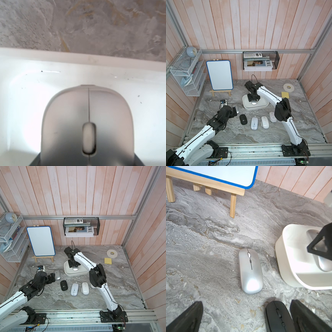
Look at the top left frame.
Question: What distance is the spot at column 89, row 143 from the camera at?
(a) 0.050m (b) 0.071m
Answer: (b)

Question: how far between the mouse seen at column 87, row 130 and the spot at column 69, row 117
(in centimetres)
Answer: 1.2cm

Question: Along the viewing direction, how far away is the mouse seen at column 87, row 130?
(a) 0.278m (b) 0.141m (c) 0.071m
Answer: (c)

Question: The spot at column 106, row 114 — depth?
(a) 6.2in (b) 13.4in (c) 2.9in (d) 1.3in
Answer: (c)

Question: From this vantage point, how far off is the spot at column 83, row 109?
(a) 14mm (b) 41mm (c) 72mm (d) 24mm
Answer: (c)

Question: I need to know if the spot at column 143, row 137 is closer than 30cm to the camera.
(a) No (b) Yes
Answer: (b)

